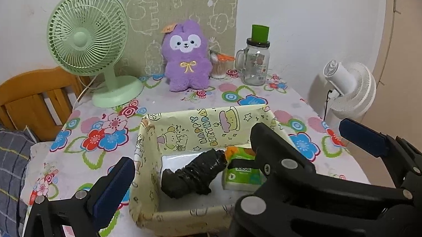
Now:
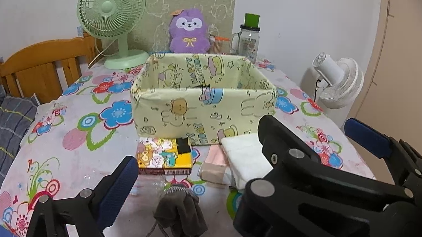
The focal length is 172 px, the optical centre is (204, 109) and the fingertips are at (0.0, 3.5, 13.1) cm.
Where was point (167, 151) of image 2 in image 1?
out of view
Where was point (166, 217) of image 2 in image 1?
out of view
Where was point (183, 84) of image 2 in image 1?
[189, 145]
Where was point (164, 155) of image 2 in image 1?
out of view
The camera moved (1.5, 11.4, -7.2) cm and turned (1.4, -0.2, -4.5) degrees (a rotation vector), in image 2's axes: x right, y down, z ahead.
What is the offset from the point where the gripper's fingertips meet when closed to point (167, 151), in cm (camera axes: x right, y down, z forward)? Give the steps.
Same point in image 1: out of view, so can't triangulate
Depth ≈ 21.6 cm
Right of the camera ≈ -4.9 cm
Down from the camera ≈ 5.5 cm
From the fingertips = (right, down, depth) − fingertips = (-4.9, 5.5, 21.6) − (0.0, 3.5, 13.1) = (-4.9, 2.0, 8.5) cm
Is that point where the fingertips would close? no
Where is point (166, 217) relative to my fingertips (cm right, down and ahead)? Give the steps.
Same point in image 1: out of view, so can't triangulate
Depth ≈ 12.2 cm
Right of the camera ≈ -3.3 cm
Down from the camera ≈ 9.1 cm
From the fingertips = (right, down, depth) − fingertips = (-3.3, 9.1, 12.2) − (0.0, 3.5, 13.1) = (-3.3, 5.6, -0.9) cm
Is that point where the fingertips would close? no
